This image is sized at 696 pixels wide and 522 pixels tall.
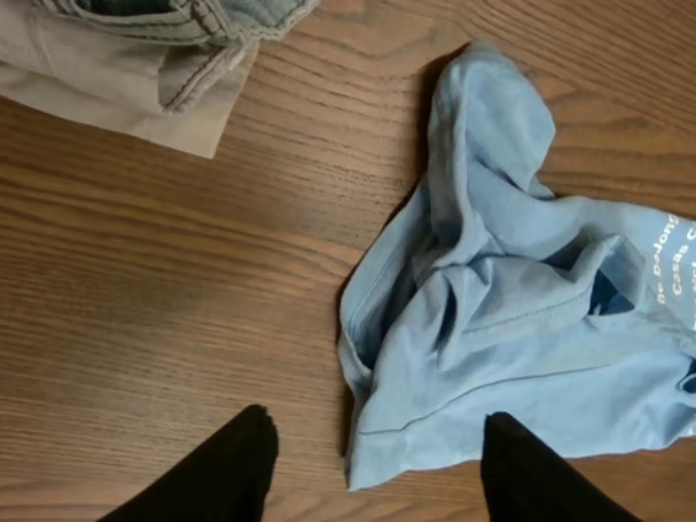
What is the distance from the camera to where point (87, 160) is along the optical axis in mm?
225

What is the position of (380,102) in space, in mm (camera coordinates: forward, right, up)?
(243, 17, 82)

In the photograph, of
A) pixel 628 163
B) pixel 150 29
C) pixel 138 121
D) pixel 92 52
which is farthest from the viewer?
pixel 628 163

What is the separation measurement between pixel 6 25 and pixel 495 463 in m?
0.194

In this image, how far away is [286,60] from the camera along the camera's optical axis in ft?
0.756

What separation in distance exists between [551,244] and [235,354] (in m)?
0.197

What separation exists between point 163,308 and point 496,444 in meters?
0.206

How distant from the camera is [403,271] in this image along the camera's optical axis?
270 mm

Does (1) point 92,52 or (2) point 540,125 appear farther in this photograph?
(2) point 540,125

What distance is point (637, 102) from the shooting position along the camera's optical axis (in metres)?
0.272

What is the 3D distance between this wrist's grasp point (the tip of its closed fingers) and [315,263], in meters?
0.169

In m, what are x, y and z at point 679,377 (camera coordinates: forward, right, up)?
(0.328, 0.244, -0.086)

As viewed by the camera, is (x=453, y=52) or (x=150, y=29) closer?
(x=150, y=29)

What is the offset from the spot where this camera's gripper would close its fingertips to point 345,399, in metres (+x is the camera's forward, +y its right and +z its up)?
(0.191, -0.007, -0.050)

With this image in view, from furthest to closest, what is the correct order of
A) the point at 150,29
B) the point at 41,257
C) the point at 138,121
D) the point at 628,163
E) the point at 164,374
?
the point at 628,163, the point at 164,374, the point at 41,257, the point at 138,121, the point at 150,29

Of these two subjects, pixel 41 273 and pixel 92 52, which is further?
pixel 41 273

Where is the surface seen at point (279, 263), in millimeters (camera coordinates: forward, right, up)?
(256, -36, -1)

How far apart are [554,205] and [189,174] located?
0.669 ft

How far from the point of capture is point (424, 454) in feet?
0.986

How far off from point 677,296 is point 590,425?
0.365 ft

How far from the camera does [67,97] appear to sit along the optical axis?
0.629 ft

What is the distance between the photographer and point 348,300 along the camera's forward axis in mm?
269

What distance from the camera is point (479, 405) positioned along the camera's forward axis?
0.999ft

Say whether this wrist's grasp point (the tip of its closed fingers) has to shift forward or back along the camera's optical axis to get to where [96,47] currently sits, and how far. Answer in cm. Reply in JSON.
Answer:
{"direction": "forward", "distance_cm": 6.4}

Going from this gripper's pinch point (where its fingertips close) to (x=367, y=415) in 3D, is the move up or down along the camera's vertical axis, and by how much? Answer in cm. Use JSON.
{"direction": "down", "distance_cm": 5.7}

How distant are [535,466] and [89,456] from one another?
0.270 meters

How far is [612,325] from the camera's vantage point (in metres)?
0.300
